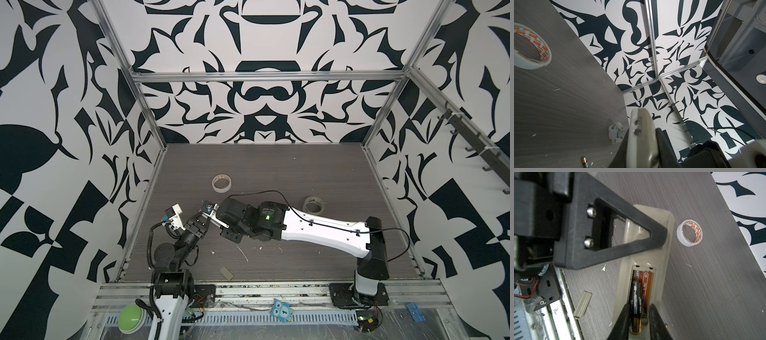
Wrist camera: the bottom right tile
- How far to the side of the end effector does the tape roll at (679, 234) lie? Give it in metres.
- Estimate: 0.148 metres right.
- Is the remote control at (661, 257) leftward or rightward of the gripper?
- Right.
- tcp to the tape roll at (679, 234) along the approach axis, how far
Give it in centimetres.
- 28.8 centimetres in the pointing direction.
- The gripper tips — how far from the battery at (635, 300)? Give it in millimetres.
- 11 millimetres.
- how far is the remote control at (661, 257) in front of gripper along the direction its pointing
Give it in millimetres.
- Approx. 23 millimetres.
